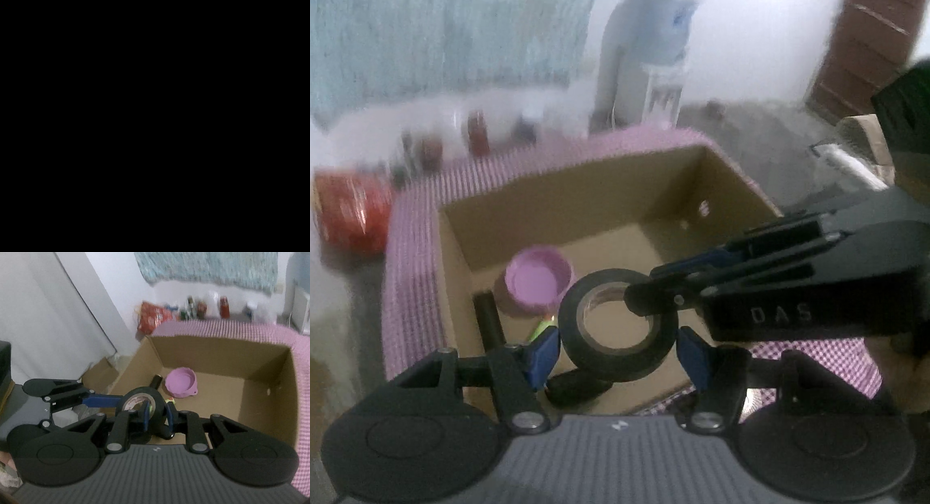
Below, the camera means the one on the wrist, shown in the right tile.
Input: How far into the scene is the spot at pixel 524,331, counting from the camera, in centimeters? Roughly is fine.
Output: 29 cm
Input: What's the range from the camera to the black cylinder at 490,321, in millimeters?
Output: 276 mm
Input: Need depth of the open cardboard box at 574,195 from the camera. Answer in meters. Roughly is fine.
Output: 0.32 m
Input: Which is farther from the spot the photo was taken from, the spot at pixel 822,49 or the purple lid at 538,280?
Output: the spot at pixel 822,49
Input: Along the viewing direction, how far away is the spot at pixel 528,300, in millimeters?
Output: 301 mm
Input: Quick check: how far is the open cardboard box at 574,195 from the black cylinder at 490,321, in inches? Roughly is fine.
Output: 6 in
